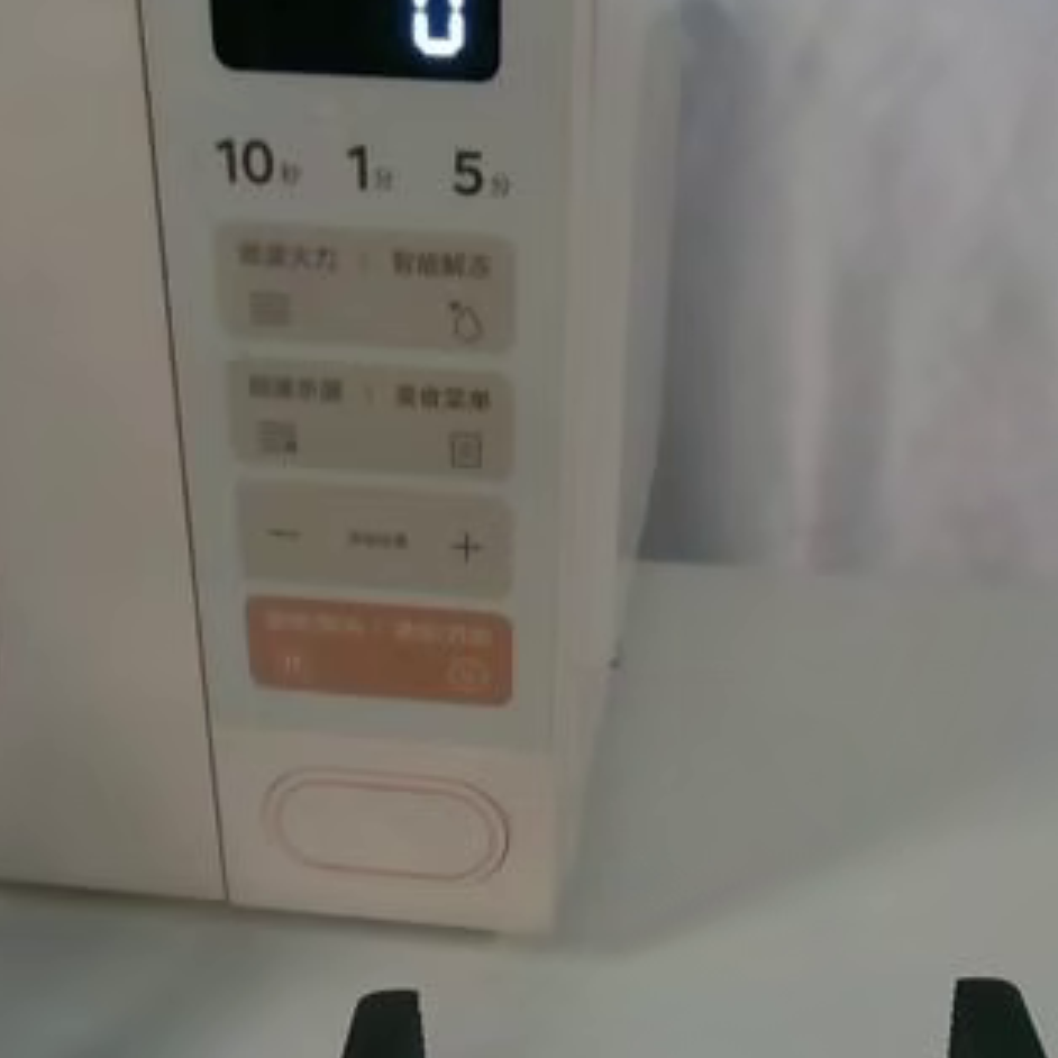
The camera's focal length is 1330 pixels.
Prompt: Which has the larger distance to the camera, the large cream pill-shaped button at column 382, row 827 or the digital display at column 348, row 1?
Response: the large cream pill-shaped button

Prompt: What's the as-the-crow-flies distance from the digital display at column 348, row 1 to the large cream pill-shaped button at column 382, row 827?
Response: around 17.6 centimetres

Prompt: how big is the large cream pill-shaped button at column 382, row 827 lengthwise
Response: around 5.7 centimetres

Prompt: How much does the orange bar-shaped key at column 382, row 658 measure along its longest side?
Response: around 5.7 centimetres

